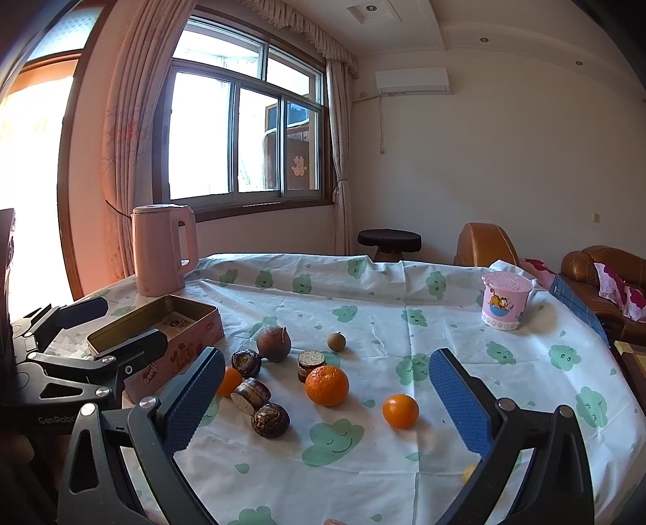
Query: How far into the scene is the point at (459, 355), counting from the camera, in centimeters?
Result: 31.0 centimeters
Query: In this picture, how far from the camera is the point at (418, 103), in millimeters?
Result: 2008 millimeters
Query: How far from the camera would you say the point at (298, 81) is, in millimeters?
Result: 1931 millimeters
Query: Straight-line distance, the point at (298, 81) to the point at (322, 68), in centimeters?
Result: 31.8 centimeters
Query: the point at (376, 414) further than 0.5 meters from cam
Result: Nope
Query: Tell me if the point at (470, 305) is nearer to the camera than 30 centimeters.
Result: Nope
